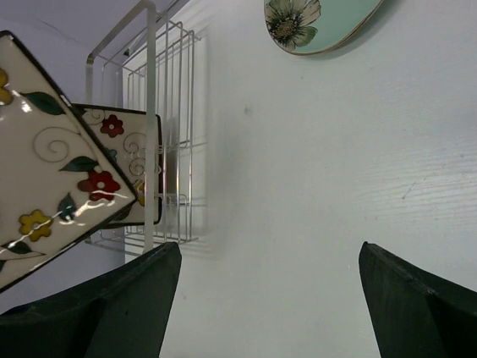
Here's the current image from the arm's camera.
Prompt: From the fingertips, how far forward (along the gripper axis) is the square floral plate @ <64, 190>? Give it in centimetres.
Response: 15.7 cm

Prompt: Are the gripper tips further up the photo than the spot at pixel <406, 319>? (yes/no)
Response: Yes

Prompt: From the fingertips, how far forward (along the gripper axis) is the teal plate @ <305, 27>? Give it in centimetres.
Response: 34.6 cm

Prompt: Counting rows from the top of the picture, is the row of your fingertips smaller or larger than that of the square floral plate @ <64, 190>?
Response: Larger

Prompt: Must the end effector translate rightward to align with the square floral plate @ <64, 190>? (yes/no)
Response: No

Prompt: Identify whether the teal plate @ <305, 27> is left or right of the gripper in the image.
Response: Right

